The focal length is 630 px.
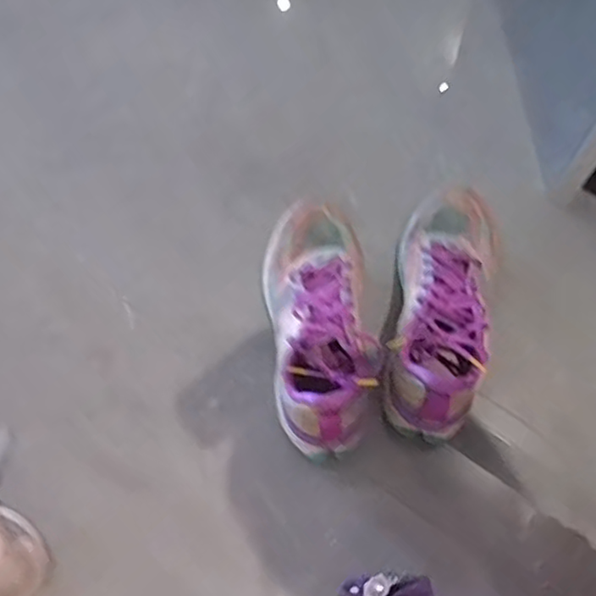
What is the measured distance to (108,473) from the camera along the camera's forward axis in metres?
0.633

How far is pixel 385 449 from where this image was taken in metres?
0.627

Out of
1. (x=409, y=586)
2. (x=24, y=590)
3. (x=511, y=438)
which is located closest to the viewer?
(x=409, y=586)

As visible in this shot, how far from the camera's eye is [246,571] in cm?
60.5

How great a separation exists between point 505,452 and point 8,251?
596mm

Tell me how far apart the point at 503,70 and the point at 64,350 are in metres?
0.633

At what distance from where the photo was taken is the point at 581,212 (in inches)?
29.18

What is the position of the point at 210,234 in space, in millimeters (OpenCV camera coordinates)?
(-104, -75, 740)

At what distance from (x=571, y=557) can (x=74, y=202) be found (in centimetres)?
65.6

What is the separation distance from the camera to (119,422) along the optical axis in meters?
0.654

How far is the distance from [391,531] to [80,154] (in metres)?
0.562

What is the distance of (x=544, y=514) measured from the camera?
617mm

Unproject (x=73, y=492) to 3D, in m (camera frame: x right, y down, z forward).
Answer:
(-0.225, 0.194, 0.626)

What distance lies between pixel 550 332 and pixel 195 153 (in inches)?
18.33

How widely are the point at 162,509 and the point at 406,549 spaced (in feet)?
0.795

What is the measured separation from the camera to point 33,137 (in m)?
0.776

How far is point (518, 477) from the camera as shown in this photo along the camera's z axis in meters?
0.626

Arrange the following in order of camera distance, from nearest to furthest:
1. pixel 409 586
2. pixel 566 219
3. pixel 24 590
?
pixel 409 586, pixel 24 590, pixel 566 219

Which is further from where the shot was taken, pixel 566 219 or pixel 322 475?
pixel 566 219

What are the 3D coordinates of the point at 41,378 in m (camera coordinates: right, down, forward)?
(-0.276, 0.087, 0.674)

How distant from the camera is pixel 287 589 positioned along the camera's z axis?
601 mm

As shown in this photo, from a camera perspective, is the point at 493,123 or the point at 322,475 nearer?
the point at 322,475

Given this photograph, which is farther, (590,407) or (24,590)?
(590,407)
